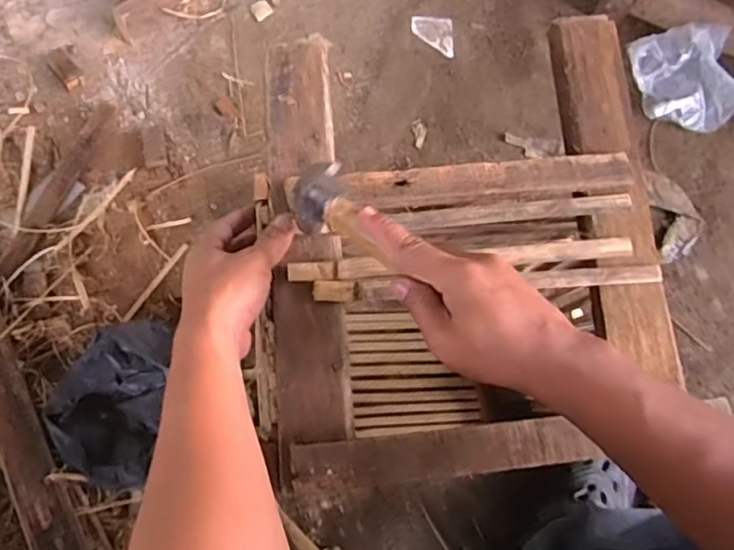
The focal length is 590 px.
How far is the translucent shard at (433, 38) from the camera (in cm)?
101.0
